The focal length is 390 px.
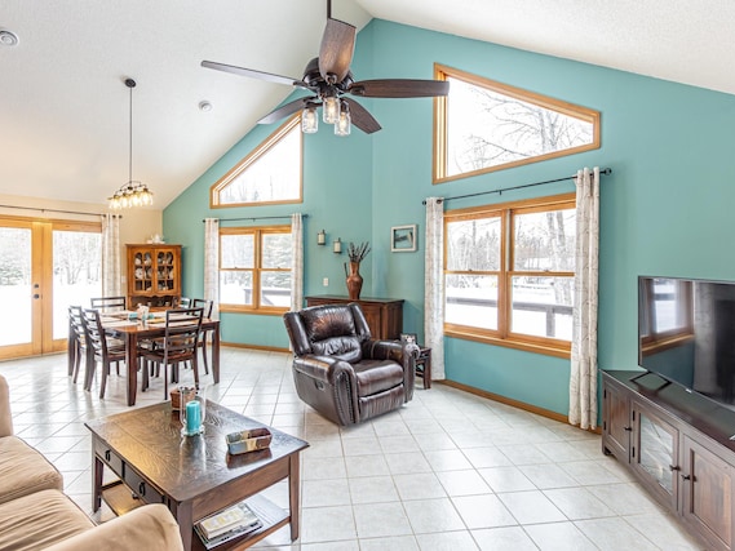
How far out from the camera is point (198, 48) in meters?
4.57

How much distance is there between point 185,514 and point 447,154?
173 inches

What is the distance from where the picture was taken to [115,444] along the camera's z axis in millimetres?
2021

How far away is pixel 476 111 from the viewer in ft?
14.7

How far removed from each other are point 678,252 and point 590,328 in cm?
85

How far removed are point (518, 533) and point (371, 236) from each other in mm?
4029

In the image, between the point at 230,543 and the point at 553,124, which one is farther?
the point at 553,124

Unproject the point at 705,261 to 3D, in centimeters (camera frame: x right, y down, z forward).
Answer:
(234, -10, 266)

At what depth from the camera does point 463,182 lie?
445cm

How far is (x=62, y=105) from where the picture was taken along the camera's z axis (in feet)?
15.2

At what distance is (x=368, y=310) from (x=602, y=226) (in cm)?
271

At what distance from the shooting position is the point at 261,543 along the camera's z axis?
2062mm

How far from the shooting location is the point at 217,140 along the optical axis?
20.6 ft

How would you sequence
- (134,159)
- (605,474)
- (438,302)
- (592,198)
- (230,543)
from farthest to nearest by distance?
(134,159) → (438,302) → (592,198) → (605,474) → (230,543)

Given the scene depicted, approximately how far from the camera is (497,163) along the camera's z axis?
13.8 feet

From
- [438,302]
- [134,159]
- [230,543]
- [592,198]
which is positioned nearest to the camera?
[230,543]

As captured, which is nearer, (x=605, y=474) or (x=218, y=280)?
(x=605, y=474)

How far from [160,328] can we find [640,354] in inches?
177

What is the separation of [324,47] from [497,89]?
2.70 m

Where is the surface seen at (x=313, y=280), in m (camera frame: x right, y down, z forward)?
(-0.85, 0.08, 6.06)

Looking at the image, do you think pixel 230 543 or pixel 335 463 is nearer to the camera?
pixel 230 543

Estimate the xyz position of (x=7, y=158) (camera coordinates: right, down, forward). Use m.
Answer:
(-4.72, -1.54, 5.10)

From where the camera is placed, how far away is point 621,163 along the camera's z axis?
3.14 meters
